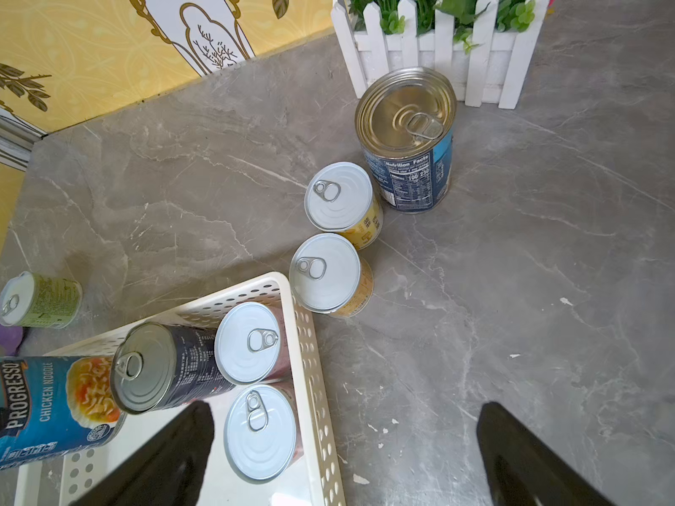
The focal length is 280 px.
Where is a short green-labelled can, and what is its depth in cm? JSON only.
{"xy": [53, 302], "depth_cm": 42.9}
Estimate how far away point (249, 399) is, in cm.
26.8
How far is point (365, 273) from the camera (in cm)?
30.4
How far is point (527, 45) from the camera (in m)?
0.267
